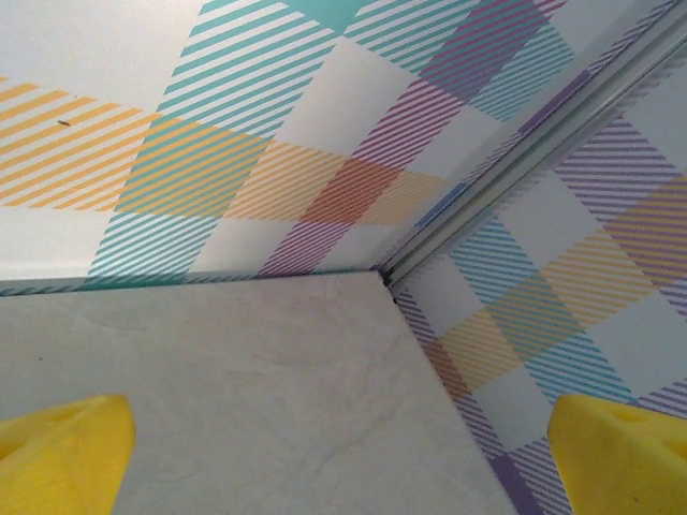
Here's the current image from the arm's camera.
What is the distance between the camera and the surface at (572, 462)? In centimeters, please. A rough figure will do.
8

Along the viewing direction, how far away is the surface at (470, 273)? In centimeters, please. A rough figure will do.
59

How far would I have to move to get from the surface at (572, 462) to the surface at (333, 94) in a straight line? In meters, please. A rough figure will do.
0.27

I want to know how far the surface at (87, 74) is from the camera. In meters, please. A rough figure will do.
0.21

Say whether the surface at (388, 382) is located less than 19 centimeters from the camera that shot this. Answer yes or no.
No.

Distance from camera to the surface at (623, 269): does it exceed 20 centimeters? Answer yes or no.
Yes.

